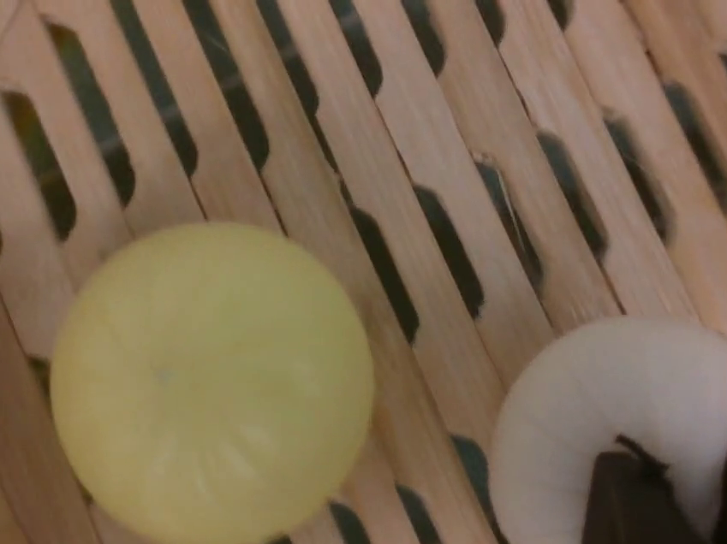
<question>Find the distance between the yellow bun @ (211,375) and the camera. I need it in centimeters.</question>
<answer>12.0 centimeters</answer>
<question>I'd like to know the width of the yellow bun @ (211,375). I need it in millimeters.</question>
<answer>53 millimeters</answer>
